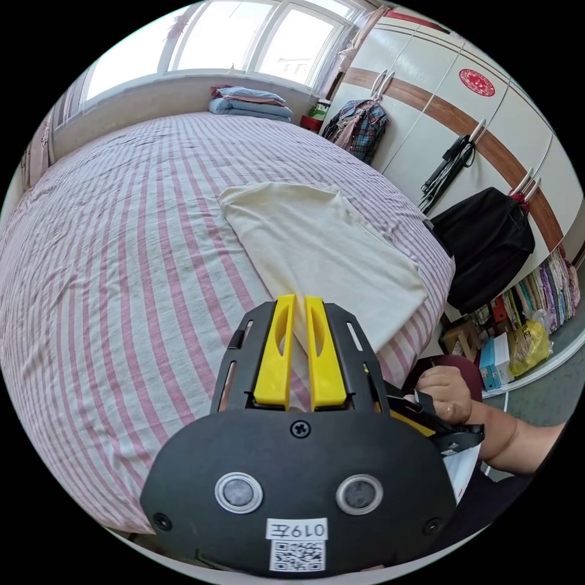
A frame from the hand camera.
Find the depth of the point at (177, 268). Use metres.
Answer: About 0.24 metres.
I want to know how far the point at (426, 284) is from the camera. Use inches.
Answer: About 17 inches.
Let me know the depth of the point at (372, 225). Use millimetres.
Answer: Around 510 millimetres.
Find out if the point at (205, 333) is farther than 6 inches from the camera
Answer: Yes
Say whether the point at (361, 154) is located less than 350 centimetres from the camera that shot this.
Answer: Yes
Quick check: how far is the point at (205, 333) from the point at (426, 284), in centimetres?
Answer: Approximately 59 centimetres.
